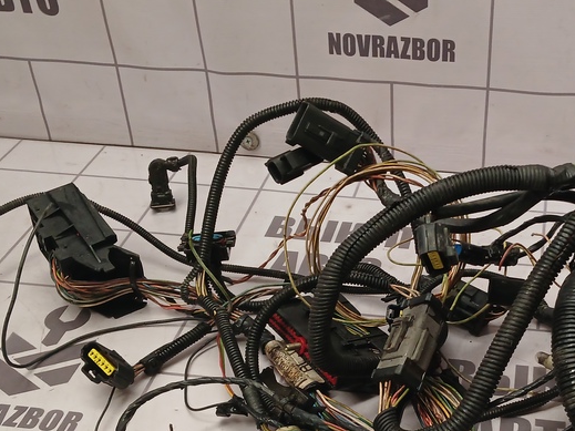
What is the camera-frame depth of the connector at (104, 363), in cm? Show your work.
Opposite edges: (80, 354), (134, 381)
True span parallel to the image plane ~ 4.6 cm
Span in the image = sqrt((134 - 80)**2 + (381 - 354)**2) = 60 px
Focal length ~ 880 px
Depth = focal length * true span / span in the image = 880 * 4.6 / 60 = 67.5 cm
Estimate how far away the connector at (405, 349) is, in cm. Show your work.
Opposite edges: (434, 296), (393, 383)
True span parallel to the image plane ~ 7.2 cm
Span in the image = sqrt((434 - 393)**2 + (383 - 296)**2) = 96 px
Depth = focal length * true span / span in the image = 880 * 7.2 / 96 = 66.0 cm
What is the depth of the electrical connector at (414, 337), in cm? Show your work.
Opposite edges: (435, 297), (394, 383)
True span parallel to the image plane ~ 7.2 cm
Span in the image = sqrt((435 - 394)**2 + (383 - 297)**2) = 95 px
Depth = focal length * true span / span in the image = 880 * 7.2 / 95 = 66.7 cm
